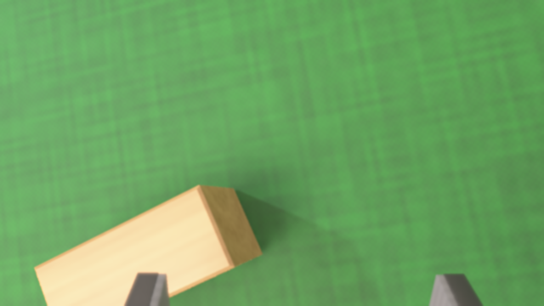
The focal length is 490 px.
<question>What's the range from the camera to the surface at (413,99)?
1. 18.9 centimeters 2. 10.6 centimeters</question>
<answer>1</answer>
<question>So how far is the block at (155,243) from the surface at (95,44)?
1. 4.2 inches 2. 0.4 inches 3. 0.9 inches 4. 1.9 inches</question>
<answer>1</answer>
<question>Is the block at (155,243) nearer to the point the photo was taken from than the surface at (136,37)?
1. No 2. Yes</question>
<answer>2</answer>
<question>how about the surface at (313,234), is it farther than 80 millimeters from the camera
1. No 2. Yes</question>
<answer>2</answer>
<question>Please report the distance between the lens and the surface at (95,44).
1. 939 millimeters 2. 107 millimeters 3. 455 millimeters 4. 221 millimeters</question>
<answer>4</answer>
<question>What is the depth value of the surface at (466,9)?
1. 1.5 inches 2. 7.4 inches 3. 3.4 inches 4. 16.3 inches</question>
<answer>2</answer>
